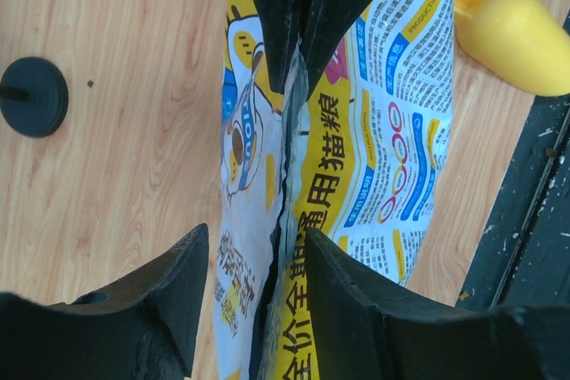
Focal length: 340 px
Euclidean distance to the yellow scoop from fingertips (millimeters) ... 303
